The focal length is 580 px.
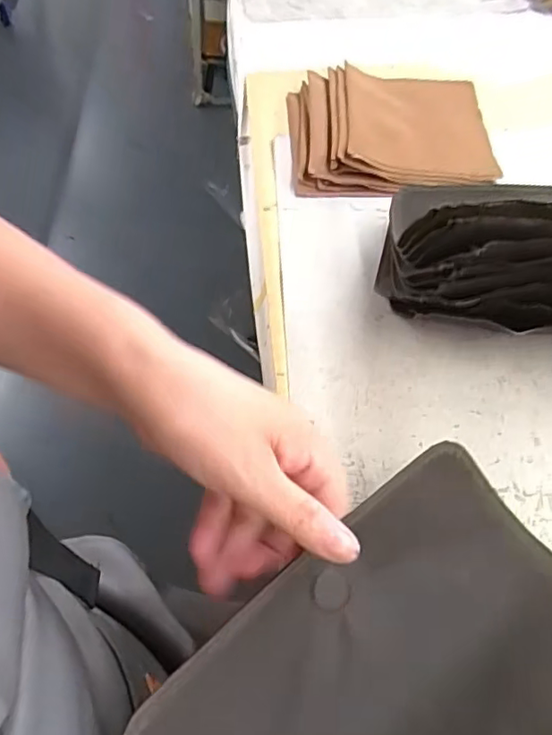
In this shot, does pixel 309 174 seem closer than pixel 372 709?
No

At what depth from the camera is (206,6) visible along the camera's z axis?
218.6 centimetres

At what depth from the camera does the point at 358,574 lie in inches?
10.75

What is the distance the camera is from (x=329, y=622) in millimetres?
263

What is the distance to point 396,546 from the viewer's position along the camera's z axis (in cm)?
28.5

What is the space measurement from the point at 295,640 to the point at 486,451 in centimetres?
17.5

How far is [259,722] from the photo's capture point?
0.791 ft

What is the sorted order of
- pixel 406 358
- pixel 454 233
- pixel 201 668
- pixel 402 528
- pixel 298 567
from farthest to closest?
pixel 406 358
pixel 454 233
pixel 402 528
pixel 298 567
pixel 201 668

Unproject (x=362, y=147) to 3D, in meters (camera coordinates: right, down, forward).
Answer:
(0.078, -0.196, 0.541)

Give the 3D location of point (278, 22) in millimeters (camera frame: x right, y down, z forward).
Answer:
(3, -432, 773)

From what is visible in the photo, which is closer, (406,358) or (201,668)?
(201,668)

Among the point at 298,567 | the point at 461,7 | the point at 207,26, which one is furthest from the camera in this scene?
the point at 207,26

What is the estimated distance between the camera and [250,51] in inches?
32.40

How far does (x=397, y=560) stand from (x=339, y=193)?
361 millimetres

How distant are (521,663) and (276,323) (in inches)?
10.18

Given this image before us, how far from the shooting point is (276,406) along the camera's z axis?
0.271 meters

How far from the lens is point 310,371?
0.396 metres

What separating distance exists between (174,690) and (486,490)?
194 millimetres

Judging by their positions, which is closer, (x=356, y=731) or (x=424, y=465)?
(x=356, y=731)

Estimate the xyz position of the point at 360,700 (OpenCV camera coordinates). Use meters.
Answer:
(0.038, 0.152, 0.255)

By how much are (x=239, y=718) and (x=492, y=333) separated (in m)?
0.304

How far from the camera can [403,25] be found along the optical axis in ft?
2.814

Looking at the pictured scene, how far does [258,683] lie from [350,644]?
47 mm
